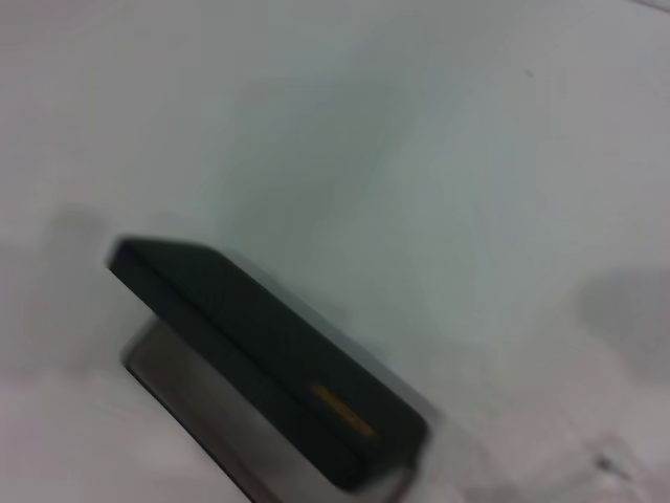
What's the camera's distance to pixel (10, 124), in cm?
49.2 centimeters.
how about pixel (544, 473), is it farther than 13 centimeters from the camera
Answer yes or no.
yes
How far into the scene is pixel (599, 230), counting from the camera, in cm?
About 32.6 centimeters.
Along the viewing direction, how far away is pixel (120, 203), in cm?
I'd say 42.4 centimeters.
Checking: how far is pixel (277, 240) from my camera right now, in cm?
About 37.4 centimeters from the camera.
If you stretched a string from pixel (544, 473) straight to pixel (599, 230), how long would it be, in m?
roughly 0.125 meters
